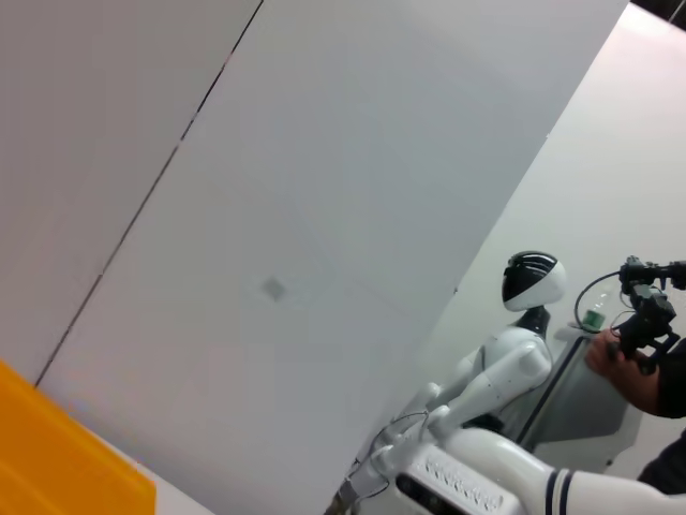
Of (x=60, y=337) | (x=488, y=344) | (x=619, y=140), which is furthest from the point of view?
(x=619, y=140)

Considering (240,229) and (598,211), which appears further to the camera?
(598,211)

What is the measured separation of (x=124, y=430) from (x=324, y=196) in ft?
1.259

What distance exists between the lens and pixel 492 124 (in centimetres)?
82.1

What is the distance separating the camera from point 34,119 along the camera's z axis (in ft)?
2.600

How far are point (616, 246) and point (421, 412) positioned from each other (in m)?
1.068

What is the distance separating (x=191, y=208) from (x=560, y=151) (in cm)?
191.5

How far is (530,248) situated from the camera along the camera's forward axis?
2.429 metres

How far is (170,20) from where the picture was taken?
2.602 ft

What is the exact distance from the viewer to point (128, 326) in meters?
0.816

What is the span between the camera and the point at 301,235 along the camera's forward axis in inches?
32.19

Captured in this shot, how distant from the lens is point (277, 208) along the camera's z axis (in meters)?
0.815

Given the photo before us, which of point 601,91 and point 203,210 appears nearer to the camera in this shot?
point 203,210

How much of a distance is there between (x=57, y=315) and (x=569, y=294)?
6.664 ft

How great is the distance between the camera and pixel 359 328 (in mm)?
825

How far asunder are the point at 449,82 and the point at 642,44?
1.956m

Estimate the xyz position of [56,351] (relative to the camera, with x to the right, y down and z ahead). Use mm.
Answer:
(-345, 113, 815)

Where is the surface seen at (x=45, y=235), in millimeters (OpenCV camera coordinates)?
(-353, -30, 803)

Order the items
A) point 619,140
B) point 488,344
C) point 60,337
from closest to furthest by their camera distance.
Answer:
point 60,337 < point 488,344 < point 619,140

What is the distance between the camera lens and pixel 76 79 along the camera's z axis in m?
0.793

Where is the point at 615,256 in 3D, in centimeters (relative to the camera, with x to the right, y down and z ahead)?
(102.7, -1.2, 241.7)

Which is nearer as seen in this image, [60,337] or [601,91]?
[60,337]

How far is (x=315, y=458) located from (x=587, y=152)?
6.404ft
